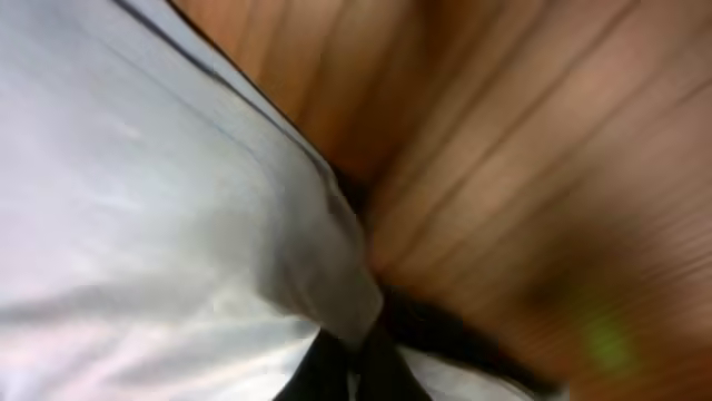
On the wrist cam picture, the pale cloth near x=146, y=201 is away from where the fingers aim, vertically, by 2.5 centimetres up.
To line up with the pale cloth near x=146, y=201, the gripper must shift left.
The picture puts the pale cloth near x=146, y=201 at a depth of 11.0 centimetres.
